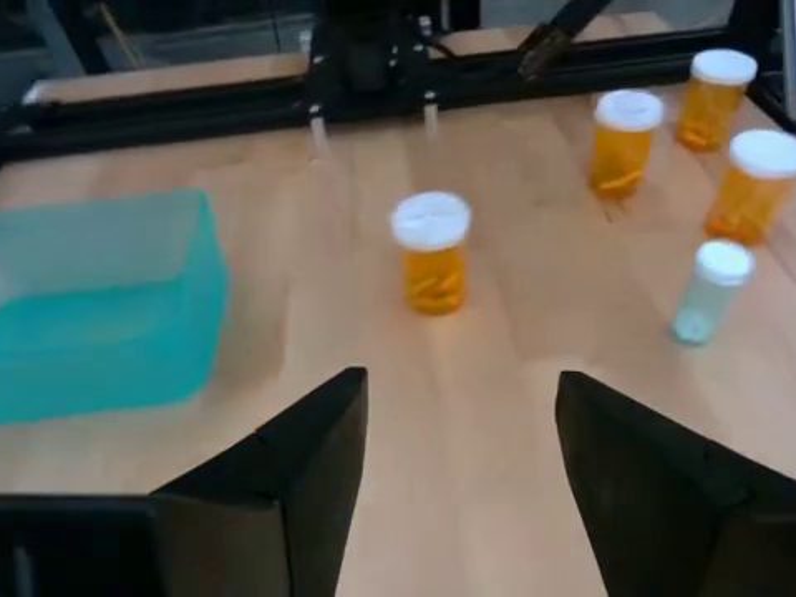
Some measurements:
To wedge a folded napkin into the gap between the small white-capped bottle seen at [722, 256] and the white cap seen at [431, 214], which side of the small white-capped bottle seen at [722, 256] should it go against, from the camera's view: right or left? Left.
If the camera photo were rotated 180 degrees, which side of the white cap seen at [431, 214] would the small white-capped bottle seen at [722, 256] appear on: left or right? Left.
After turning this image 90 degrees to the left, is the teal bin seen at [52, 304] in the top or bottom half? Bottom.
